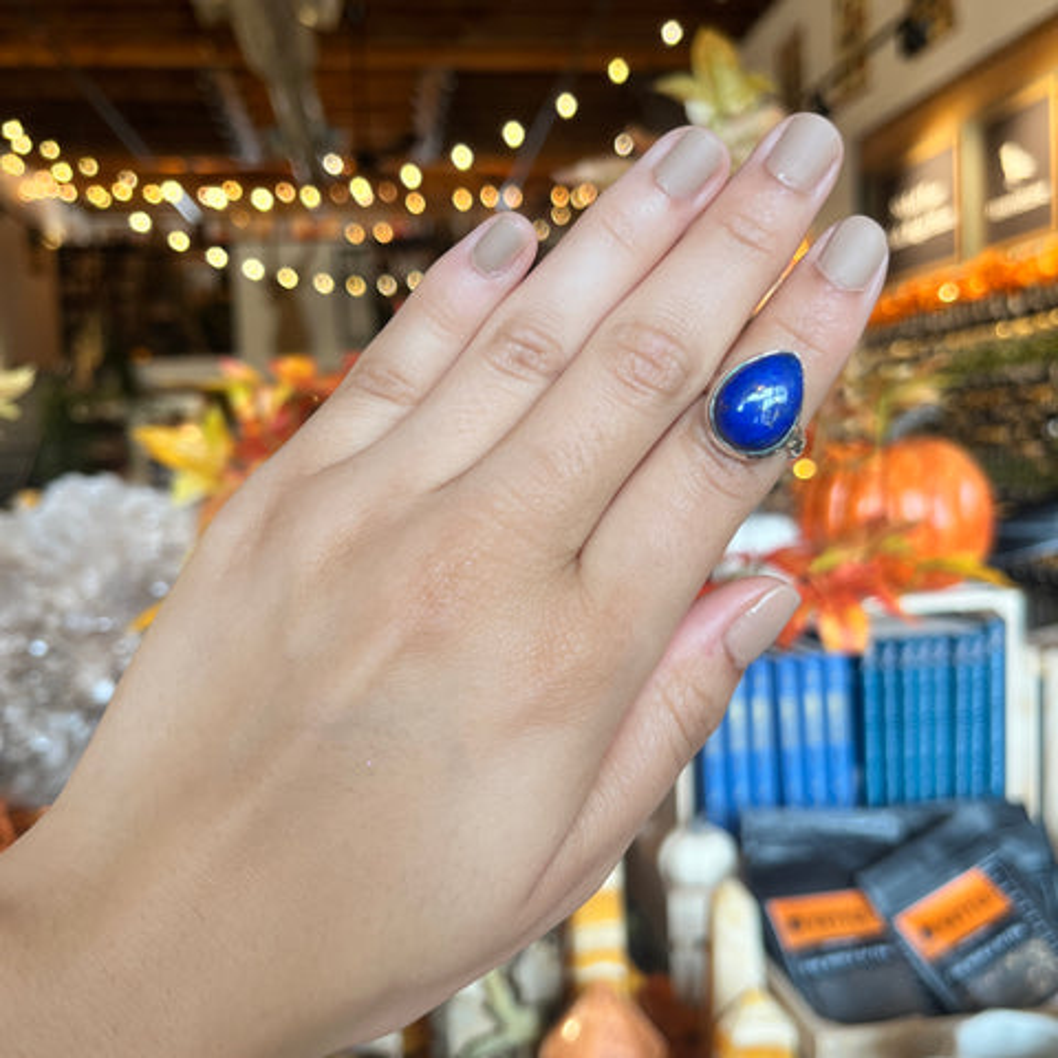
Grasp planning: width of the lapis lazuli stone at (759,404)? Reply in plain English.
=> Somewhere near 15 mm.
